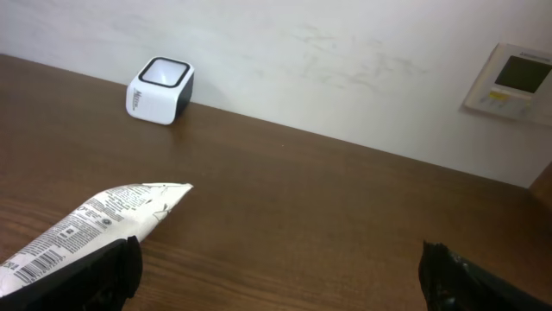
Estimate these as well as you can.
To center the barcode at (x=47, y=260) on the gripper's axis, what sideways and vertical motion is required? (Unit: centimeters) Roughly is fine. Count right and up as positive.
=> -17, -8
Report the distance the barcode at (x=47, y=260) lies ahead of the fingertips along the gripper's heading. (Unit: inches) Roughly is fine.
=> 3
